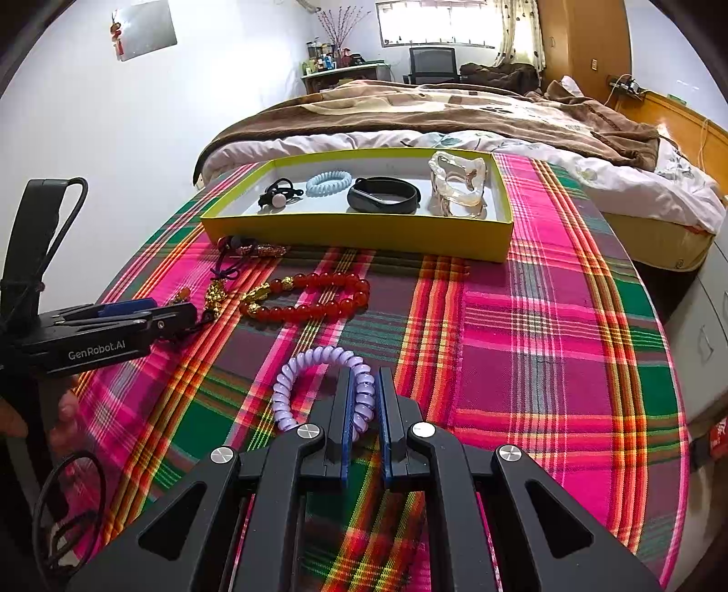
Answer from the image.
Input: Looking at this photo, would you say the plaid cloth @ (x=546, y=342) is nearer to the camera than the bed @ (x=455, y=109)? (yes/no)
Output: yes
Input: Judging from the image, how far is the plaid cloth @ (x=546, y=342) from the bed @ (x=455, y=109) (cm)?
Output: 92.2
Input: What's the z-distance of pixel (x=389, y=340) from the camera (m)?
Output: 0.155
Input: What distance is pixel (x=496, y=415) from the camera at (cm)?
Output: 11.5
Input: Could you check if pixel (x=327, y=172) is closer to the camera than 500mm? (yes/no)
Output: yes
